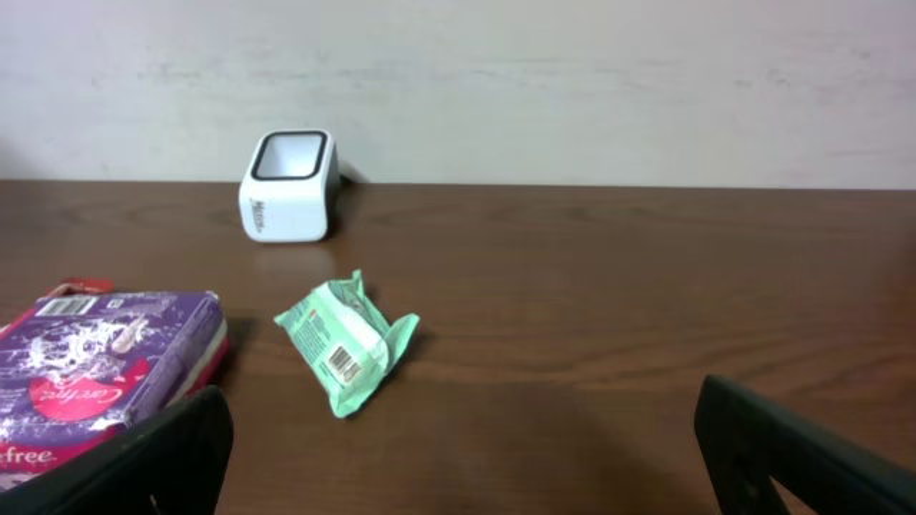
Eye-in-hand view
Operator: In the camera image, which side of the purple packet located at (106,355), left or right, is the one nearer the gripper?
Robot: Right.
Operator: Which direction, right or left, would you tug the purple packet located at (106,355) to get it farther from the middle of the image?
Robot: Left.
